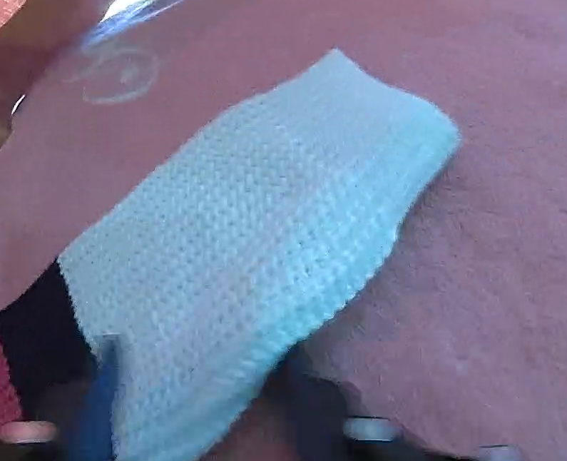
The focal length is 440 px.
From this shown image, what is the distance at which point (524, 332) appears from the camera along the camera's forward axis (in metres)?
0.088

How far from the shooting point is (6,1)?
25.0 centimetres

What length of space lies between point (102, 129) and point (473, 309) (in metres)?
0.193

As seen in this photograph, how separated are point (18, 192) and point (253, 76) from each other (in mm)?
162

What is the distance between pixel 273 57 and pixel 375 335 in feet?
0.392

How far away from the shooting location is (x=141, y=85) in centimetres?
21.2

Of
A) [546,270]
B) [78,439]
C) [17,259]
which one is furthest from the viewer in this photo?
[17,259]

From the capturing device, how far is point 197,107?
0.593ft

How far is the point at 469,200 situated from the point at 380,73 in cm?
5.9

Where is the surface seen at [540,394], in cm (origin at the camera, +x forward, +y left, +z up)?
(8.0, -5.8, -3.4)

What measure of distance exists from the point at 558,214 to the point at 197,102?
146 millimetres

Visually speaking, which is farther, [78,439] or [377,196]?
[377,196]

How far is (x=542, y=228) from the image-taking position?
0.094m

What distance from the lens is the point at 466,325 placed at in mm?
95

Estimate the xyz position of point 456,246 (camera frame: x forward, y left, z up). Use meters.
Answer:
(0.104, -0.044, -0.004)

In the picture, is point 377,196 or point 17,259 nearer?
point 377,196

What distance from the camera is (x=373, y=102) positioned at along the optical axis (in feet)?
0.394

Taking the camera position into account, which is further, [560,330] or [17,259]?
[17,259]

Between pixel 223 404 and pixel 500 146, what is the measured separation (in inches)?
3.81

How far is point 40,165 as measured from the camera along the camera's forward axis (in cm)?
22.8

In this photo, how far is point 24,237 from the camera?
0.662 ft

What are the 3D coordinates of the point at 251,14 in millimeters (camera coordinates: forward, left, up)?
(195, 12, 104)

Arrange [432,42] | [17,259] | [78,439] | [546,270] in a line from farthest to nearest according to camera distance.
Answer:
[17,259]
[432,42]
[546,270]
[78,439]
